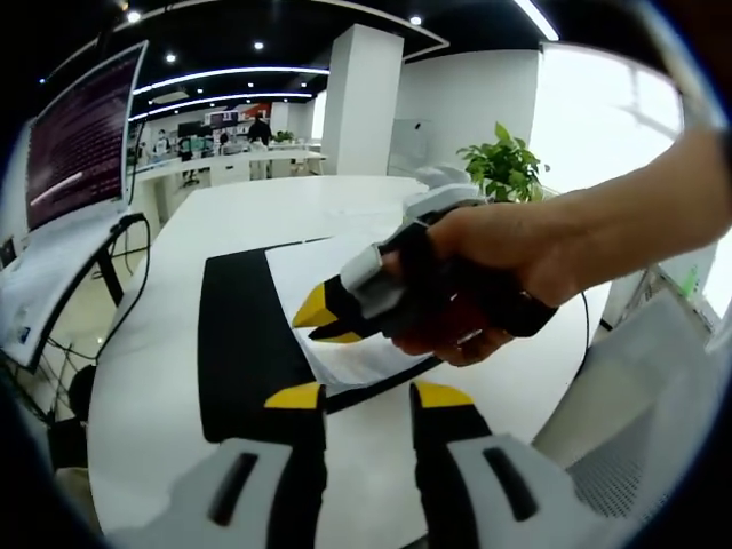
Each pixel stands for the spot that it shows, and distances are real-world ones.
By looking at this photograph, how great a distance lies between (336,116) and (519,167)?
2482mm

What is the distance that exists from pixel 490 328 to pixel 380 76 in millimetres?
3272

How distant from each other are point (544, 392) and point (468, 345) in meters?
0.156

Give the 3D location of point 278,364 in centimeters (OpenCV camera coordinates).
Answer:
(-8.7, 8.7, 21.1)

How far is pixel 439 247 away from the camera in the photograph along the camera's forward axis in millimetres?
149

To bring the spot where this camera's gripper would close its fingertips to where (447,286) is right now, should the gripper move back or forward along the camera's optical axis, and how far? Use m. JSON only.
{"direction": "forward", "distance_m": 0.037}

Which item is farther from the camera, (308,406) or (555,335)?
(555,335)

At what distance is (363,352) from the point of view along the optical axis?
9.19 inches

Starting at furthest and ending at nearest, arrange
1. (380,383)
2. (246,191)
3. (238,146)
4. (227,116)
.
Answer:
(227,116) → (238,146) → (246,191) → (380,383)

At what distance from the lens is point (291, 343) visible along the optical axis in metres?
0.235

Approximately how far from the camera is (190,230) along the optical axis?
1.486 feet

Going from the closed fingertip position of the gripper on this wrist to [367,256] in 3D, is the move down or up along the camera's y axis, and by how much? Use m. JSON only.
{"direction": "up", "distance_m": 0.071}

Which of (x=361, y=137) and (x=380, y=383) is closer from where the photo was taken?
(x=380, y=383)

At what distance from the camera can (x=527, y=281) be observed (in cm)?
11.5

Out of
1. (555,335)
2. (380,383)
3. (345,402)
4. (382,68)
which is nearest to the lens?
(345,402)

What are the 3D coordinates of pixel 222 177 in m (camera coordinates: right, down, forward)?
(-1.376, -0.911, 1.833)

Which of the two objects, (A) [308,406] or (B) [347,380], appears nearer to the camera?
(A) [308,406]

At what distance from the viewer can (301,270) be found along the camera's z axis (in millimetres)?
353

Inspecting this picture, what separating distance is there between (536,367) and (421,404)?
0.785 feet

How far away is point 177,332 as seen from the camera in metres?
0.214

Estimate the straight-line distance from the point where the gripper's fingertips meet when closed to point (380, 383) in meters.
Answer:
0.102

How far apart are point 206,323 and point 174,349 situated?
2.17 inches

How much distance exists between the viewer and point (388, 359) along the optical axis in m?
0.229

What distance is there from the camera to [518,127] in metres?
1.894

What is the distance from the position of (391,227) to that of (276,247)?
0.887 ft

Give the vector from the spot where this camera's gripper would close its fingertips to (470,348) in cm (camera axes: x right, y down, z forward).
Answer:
(7.0, -0.6, 4.0)

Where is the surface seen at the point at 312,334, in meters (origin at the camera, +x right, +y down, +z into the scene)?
(-0.050, 0.054, 0.207)
